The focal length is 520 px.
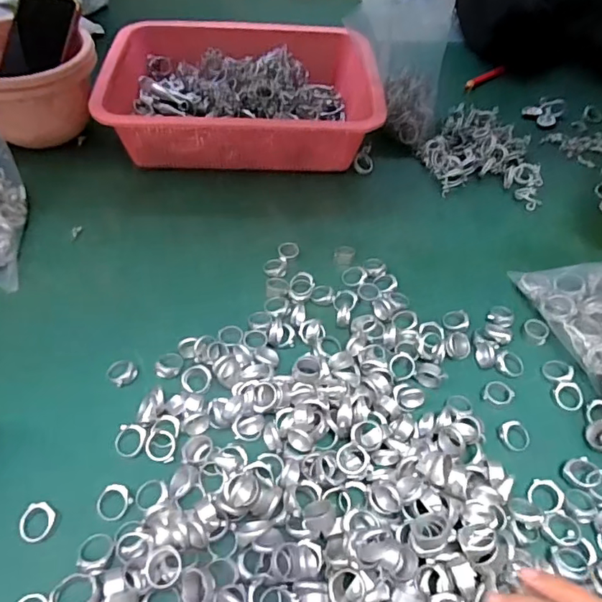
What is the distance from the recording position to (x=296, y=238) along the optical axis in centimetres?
51.8

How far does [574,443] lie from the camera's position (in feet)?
1.29

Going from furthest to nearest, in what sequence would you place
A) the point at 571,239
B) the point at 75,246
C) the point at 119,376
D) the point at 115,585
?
the point at 571,239, the point at 75,246, the point at 119,376, the point at 115,585

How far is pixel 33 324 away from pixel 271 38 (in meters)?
0.45

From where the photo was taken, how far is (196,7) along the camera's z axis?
888mm

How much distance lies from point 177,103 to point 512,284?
0.41m

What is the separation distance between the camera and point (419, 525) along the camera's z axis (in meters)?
0.32

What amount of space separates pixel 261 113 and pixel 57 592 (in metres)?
0.48

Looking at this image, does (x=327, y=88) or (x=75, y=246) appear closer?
(x=75, y=246)

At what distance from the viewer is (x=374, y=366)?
1.353 feet

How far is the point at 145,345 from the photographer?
43.5 cm

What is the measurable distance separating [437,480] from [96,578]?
8.71 inches

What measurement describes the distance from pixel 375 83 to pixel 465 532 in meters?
0.46

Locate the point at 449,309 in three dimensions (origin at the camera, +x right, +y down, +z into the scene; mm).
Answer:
(134, 7, 473)

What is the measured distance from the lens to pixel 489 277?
0.51m

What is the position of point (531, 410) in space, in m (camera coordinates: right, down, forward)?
(0.180, 0.085, 0.409)

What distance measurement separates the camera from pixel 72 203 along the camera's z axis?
544 mm

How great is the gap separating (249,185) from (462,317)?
270 millimetres

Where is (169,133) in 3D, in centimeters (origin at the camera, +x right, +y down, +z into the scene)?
(-13.8, -17.6, 55.0)

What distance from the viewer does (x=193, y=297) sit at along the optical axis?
1.548 ft

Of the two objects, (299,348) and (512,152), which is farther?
(512,152)

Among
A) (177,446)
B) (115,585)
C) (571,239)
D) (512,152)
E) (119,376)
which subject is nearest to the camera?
(115,585)

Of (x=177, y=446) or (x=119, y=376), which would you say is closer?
(x=177, y=446)
